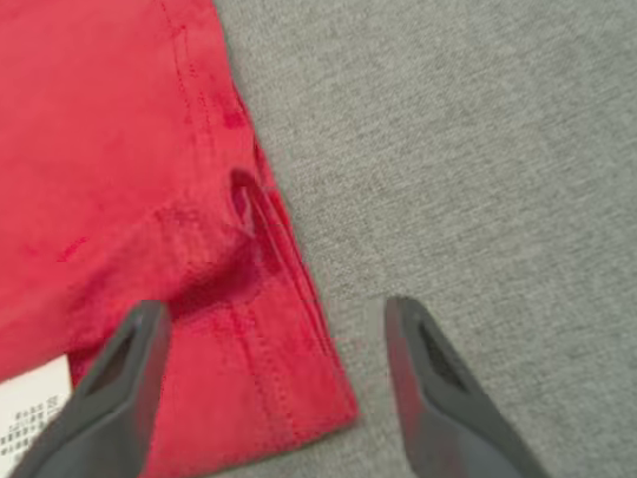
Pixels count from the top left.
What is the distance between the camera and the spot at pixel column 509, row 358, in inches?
~4.6in
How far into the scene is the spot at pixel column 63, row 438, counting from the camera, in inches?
~2.9in
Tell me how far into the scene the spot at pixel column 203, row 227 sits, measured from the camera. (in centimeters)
~13.4cm
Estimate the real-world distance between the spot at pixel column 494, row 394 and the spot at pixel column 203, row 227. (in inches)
~2.8in
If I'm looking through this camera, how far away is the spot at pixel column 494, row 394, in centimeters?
~11.6cm
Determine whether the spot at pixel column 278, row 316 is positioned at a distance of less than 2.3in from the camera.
no
